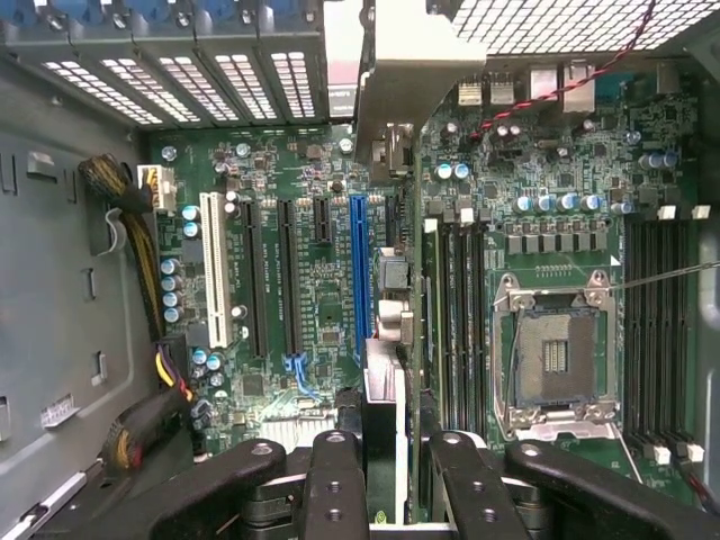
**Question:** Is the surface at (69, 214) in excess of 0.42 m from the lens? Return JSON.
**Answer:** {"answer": false}

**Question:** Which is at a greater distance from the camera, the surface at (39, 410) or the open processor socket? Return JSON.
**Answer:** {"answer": "open processor socket"}

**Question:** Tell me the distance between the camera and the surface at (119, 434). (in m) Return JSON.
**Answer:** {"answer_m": 0.192}

